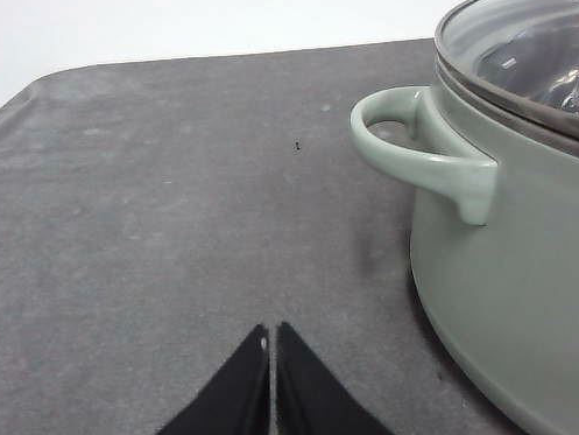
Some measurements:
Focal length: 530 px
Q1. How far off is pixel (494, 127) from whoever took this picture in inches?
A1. 6.7 in

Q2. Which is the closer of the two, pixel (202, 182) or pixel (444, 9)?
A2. Pixel (202, 182)

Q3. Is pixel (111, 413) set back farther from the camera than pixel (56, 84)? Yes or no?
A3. No

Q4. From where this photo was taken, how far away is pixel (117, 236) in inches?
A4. 15.1 in

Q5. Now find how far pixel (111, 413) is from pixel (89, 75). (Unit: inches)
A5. 23.4 in

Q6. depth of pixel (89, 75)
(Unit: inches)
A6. 28.9 in

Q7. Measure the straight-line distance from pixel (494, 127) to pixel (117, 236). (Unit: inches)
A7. 11.4 in

